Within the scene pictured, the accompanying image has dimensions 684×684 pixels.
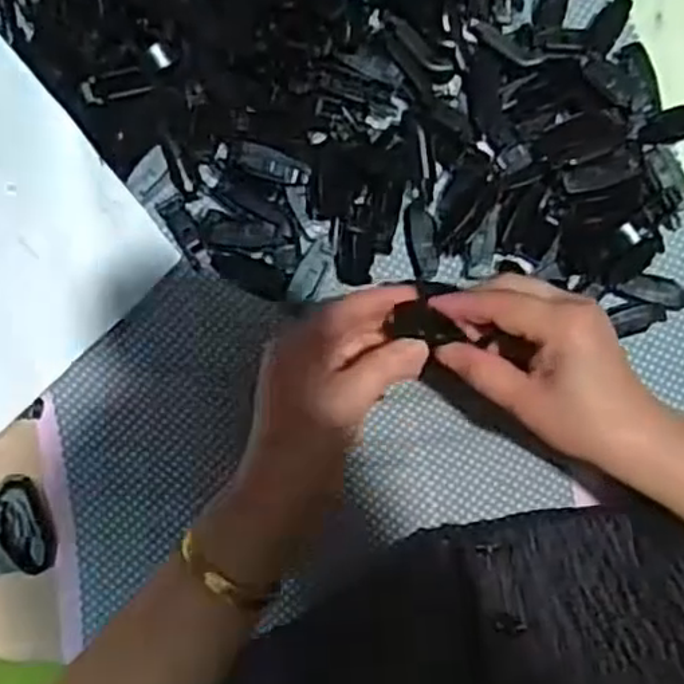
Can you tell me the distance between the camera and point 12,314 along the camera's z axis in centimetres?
49.1

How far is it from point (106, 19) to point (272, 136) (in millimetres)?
116

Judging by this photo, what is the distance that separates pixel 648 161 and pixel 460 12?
5.93 inches

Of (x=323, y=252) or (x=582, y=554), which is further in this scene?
(x=323, y=252)

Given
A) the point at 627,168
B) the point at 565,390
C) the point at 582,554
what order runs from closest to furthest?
the point at 565,390 < the point at 582,554 < the point at 627,168

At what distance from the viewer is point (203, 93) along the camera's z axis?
1.644 feet

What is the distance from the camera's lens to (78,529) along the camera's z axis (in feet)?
1.676

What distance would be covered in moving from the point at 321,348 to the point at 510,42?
0.248 meters

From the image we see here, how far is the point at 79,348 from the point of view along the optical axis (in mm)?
491

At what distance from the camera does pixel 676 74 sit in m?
0.511

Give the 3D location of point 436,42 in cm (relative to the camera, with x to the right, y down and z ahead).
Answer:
(5.9, -18.5, 49.9)

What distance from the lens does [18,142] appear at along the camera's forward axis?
48.2 cm

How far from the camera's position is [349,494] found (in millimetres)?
497

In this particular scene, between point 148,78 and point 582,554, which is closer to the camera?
point 582,554

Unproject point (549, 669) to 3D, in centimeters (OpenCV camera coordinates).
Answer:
(8.0, 12.7, 30.4)

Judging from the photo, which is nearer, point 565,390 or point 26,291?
point 565,390

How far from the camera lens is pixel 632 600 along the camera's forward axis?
0.348m

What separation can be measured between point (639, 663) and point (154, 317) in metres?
0.350

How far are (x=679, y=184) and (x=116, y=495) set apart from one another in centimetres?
40.8

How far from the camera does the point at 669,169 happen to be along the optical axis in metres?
0.501

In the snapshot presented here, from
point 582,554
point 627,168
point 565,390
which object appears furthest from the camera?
point 627,168

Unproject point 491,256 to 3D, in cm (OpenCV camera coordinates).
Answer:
(9.5, -5.3, 50.1)

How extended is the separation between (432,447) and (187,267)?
19.2cm
